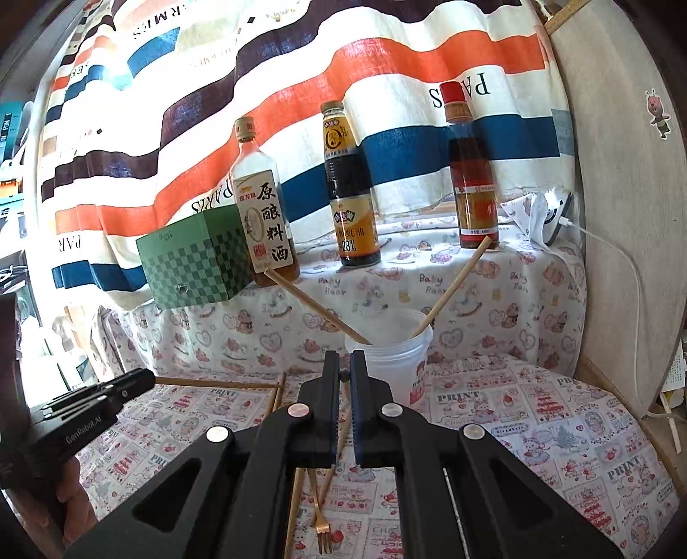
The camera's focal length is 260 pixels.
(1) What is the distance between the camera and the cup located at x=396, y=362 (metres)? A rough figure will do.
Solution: 0.25 metres.
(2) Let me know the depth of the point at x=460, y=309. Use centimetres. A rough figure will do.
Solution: 33 centimetres.
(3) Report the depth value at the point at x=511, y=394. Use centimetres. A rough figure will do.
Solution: 26 centimetres.
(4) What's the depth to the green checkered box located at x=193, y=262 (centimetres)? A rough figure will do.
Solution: 34 centimetres.
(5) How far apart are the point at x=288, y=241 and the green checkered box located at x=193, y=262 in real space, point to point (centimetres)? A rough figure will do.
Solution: 15 centimetres.
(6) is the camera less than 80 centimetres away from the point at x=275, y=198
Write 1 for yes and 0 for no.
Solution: 1
